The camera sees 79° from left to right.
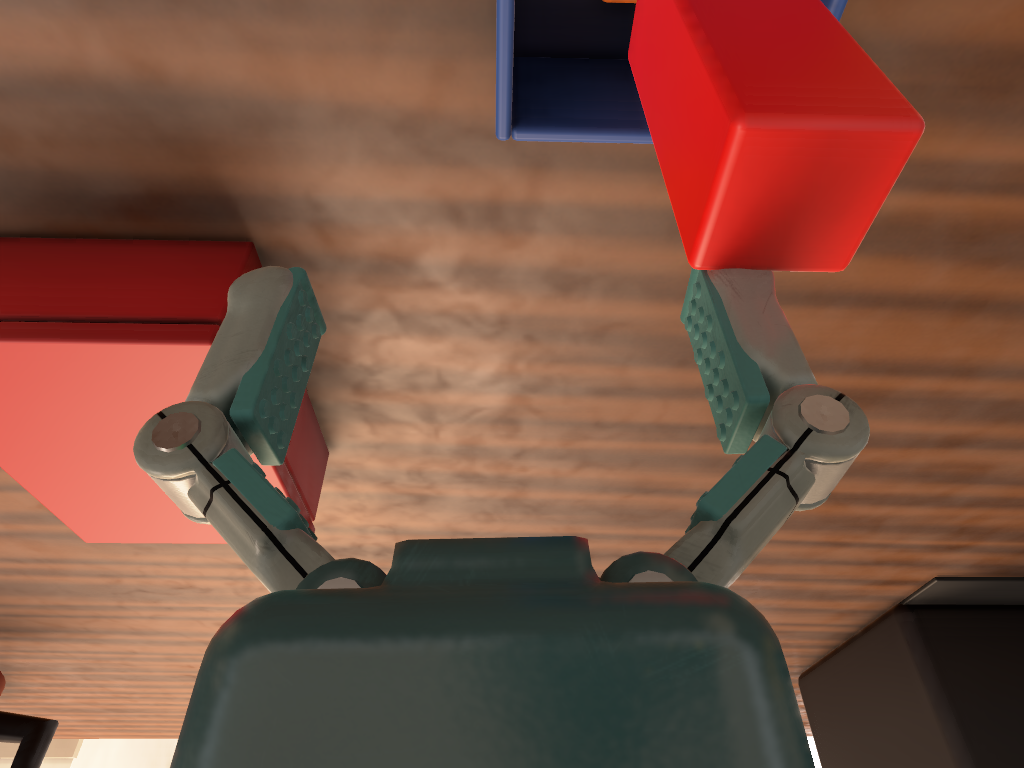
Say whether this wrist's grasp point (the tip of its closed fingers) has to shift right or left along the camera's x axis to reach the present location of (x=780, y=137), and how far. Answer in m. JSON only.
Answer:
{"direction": "right", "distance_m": 0.040}

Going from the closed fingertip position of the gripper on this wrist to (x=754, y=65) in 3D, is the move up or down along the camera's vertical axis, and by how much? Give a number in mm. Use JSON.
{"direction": "up", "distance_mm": 31}

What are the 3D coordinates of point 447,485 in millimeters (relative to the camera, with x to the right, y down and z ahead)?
(-50, 79, 484)

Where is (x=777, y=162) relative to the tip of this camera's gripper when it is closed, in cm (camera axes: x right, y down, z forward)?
(4.1, -1.4, -2.8)

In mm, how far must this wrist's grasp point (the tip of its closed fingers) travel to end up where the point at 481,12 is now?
159

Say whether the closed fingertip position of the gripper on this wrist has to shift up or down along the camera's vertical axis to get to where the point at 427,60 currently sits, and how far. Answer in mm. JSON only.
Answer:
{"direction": "up", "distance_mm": 106}

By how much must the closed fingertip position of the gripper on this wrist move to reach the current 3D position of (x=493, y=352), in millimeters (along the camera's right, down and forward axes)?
(-9, 0, 248)

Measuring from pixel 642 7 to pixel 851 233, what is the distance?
3.15 inches

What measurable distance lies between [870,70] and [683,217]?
3.5cm

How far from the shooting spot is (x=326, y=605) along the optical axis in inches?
2.38

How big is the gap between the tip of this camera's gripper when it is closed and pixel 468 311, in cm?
22.4

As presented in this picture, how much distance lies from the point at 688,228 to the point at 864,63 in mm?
36

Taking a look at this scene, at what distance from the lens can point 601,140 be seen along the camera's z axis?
0.652 feet

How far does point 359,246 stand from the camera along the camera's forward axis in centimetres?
30.6

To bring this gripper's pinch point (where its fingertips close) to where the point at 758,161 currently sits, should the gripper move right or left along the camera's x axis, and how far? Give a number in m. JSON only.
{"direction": "right", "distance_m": 0.038}

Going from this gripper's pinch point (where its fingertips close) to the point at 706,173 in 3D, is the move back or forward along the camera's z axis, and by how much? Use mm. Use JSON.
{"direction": "back", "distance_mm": 21}

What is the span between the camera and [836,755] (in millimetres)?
785

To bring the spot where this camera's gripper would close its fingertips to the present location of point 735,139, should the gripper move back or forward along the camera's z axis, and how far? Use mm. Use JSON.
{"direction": "back", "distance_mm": 30}

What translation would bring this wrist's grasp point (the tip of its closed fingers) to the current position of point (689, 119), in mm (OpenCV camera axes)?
(33, -27, -12)

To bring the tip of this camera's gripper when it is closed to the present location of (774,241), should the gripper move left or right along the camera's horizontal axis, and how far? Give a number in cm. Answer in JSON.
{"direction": "right", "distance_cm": 4.5}
